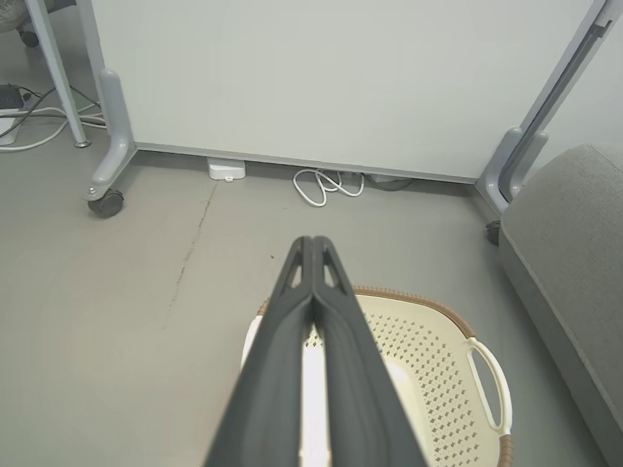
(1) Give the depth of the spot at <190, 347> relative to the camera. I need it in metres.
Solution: 0.507 metres
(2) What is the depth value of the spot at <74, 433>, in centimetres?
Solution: 40.8 centimetres
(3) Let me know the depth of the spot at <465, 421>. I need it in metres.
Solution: 0.385 metres
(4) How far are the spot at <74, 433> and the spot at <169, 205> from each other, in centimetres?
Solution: 45.3 centimetres
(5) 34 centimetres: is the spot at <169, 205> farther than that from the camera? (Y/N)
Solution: Y
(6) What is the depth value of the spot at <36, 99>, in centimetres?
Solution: 95.7 centimetres
